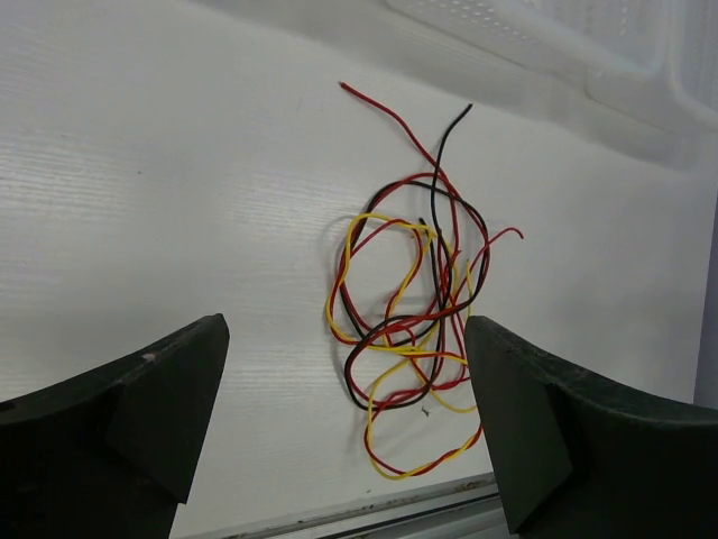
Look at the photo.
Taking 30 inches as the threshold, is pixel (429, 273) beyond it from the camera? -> no
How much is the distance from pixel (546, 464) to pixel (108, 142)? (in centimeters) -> I'd say 27.4 centimeters.
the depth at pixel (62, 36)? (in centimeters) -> Approximately 23.8 centimeters.
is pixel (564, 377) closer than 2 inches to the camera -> no
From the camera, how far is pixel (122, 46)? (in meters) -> It's roughly 0.253 meters from the lens.
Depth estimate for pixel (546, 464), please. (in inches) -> It's roughly 3.4 inches from the lens.
